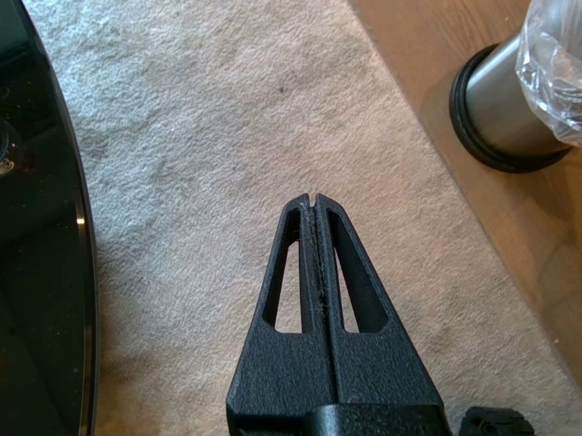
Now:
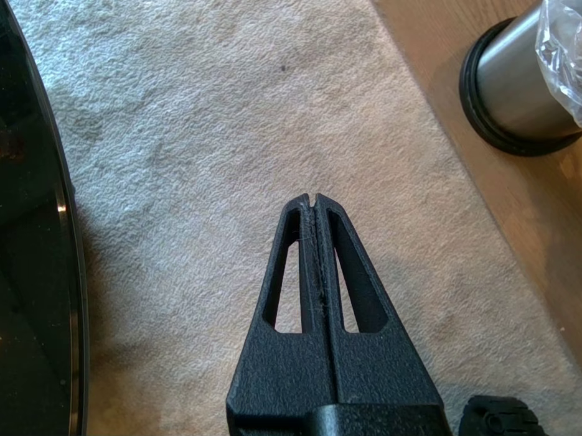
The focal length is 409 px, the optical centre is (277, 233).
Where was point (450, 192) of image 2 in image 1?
[443, 207]
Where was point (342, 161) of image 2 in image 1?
[338, 177]
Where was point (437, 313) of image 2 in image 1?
[433, 326]
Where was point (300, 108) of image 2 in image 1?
[298, 127]
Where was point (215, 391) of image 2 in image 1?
[214, 404]
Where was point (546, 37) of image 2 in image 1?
[526, 60]
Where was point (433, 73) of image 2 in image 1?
[424, 95]
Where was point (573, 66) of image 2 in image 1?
[551, 85]
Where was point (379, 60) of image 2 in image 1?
[372, 82]
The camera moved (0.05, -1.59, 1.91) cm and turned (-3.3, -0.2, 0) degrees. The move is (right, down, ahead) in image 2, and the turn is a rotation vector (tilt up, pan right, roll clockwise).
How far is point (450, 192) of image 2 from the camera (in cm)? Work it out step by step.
In image 1: (443, 207)
Lens distortion: small
Corrected for the turn = (443, 207) rotated by (3.3, 0.2, 0) degrees = (446, 183)
Shift in y = 183 - 192 = -9 px, too small to triangulate
Depth by eye: about 66.4 cm
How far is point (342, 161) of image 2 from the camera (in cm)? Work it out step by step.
In image 1: (338, 177)
Lens distortion: small
Corrected for the turn = (338, 177) rotated by (3.3, 0.2, 0) degrees = (340, 153)
Shift in y = 153 - 161 = -8 px, too small to triangulate
Depth by eye: about 66.1 cm
